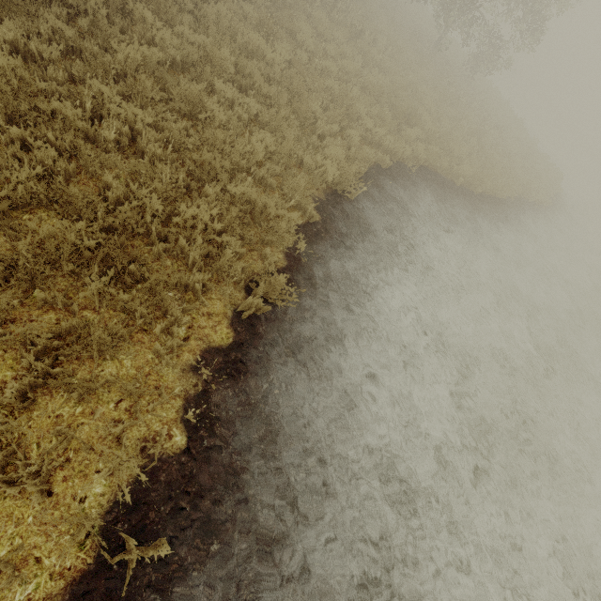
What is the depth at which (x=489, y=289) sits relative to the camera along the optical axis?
9359 mm

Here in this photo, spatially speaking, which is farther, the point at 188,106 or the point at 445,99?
the point at 445,99

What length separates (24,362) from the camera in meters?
2.88

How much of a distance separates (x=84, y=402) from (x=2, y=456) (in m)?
0.67

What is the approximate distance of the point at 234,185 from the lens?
546 centimetres

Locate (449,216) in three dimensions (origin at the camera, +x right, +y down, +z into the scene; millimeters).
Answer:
(5096, -2878, 10289)

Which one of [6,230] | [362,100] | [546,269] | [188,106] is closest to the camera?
[6,230]

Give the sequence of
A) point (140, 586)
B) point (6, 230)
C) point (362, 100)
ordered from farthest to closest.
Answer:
point (362, 100), point (6, 230), point (140, 586)

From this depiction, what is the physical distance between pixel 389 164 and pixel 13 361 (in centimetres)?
973

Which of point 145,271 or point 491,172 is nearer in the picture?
point 145,271

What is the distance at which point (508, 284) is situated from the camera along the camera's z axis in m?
10.2

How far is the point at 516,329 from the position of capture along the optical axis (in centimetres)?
905

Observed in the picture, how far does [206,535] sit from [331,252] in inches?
196

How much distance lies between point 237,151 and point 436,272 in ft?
19.4

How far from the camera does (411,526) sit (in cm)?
446

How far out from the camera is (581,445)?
783 cm

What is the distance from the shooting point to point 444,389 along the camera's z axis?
20.4ft

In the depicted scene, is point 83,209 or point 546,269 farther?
point 546,269

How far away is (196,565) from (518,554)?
5583 millimetres

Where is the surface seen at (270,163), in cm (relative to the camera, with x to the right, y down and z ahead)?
(-61, -284, 624)

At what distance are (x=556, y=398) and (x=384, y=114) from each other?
32.8ft

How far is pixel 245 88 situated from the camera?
727 centimetres

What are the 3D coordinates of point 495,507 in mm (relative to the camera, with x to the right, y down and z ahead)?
(3528, 3749, 5441)
